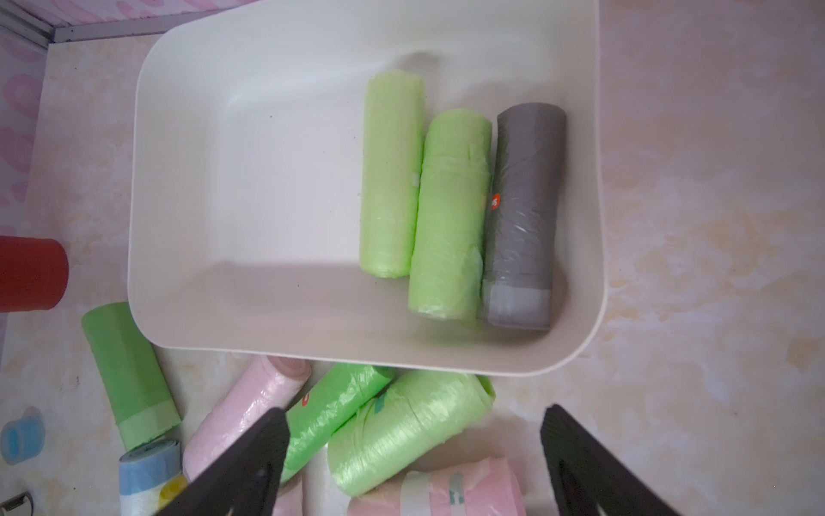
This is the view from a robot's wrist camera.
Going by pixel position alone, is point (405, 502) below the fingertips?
yes
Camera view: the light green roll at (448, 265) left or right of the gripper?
right
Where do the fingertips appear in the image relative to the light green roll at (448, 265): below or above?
below
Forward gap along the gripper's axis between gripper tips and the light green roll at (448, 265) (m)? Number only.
0.116
